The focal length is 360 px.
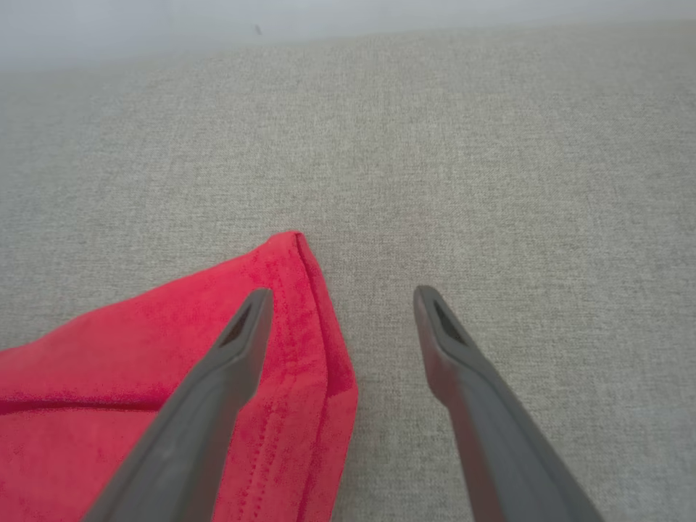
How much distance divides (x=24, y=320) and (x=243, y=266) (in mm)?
111

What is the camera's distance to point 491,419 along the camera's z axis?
0.07 metres

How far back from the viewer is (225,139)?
0.633 ft

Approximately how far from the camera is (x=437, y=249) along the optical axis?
0.487 ft

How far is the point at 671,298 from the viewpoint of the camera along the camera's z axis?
127 mm

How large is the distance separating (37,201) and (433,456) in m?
0.24

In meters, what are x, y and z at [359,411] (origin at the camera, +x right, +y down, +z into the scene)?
(0.004, 0.056, 0.129)

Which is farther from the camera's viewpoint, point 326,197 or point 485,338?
point 326,197

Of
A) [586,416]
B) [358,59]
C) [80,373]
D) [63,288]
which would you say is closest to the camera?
[586,416]

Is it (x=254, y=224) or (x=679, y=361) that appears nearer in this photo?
(x=679, y=361)

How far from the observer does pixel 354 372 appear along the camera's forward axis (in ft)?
0.44

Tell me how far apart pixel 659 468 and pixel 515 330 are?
0.06 m

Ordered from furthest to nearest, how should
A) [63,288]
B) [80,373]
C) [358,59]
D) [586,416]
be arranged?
1. [358,59]
2. [63,288]
3. [80,373]
4. [586,416]

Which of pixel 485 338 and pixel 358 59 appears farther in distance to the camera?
pixel 358 59

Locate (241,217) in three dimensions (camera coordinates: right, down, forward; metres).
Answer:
(-0.049, -0.020, 0.170)

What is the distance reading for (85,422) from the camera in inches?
5.54

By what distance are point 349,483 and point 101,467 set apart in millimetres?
96

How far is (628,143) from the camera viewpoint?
0.509 ft

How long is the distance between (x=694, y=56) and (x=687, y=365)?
0.16m

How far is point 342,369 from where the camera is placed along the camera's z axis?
0.13 metres

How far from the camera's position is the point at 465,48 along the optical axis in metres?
0.20

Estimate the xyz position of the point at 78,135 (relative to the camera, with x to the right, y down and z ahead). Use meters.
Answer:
(-0.158, -0.074, 0.215)

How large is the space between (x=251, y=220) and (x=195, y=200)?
0.03m
